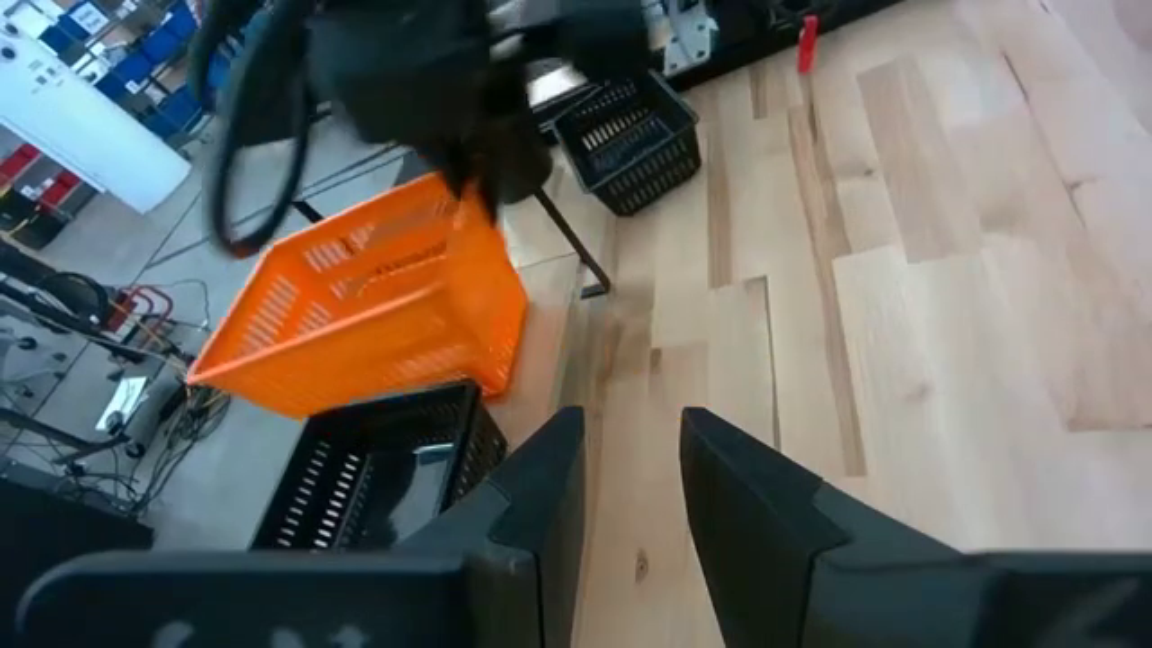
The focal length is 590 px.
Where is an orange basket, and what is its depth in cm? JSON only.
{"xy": [405, 269], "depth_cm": 45.8}
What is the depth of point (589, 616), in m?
0.337
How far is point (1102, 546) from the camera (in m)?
0.242
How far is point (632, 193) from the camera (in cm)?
51.2
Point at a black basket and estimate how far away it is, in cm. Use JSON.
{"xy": [393, 456], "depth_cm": 41.7}
